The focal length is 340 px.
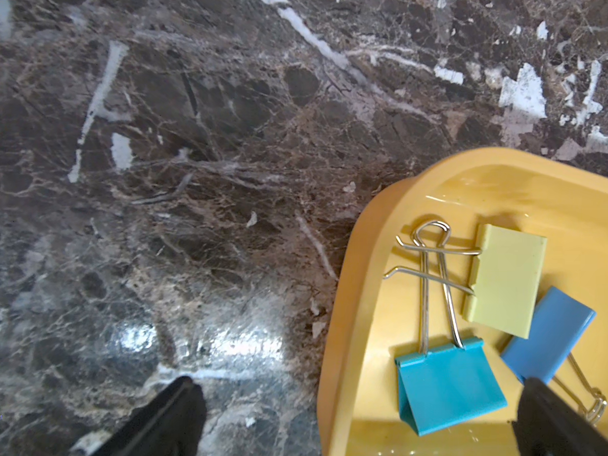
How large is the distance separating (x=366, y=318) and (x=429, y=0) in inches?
6.00

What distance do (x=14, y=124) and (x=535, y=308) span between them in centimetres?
25.8

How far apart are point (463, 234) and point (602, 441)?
4.73 inches

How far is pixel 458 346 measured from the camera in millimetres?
179

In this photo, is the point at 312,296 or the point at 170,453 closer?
the point at 170,453

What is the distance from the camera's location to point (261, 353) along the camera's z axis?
0.17 meters

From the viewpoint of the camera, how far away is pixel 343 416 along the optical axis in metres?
0.11

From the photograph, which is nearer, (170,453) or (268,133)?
(170,453)

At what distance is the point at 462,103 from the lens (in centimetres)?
17.0

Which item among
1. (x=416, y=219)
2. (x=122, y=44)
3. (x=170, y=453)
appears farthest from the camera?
(x=416, y=219)

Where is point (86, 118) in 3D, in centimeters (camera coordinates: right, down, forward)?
(-8.4, -4.1, 14.9)

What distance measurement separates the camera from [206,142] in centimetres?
15.6

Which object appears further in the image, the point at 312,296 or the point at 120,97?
the point at 312,296

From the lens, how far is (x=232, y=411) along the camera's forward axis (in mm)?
174

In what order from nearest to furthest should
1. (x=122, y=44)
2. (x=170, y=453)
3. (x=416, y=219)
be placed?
(x=170, y=453), (x=122, y=44), (x=416, y=219)

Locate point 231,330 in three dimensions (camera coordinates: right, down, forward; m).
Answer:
(-0.031, 0.043, 0.169)

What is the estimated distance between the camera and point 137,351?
16.4cm

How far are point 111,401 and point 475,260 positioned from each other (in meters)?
0.18

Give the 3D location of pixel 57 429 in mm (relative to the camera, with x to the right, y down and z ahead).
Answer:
(-97, 75, 163)

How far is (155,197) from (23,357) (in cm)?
7.5

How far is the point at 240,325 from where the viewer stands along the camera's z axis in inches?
6.65

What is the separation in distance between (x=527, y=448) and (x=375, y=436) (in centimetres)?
10.4

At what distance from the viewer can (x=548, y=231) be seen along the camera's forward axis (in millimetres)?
185
